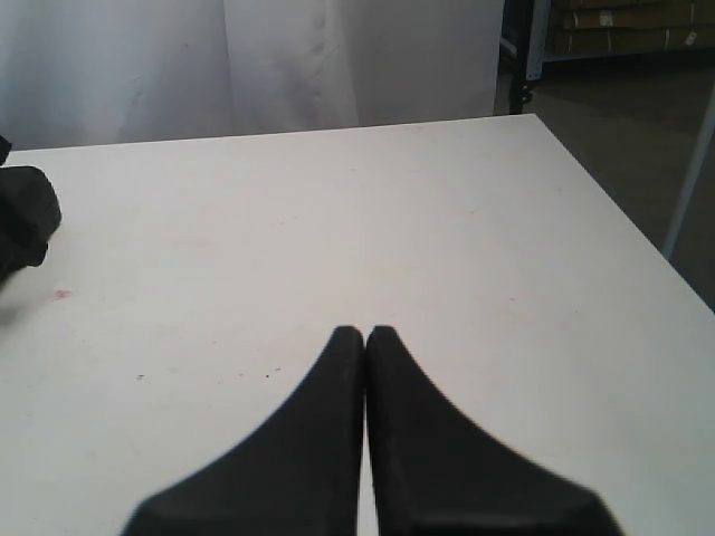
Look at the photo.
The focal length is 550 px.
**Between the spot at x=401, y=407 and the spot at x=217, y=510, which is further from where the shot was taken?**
spot at x=401, y=407

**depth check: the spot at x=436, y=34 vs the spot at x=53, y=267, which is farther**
spot at x=436, y=34

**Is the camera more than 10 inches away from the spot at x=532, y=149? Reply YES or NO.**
YES

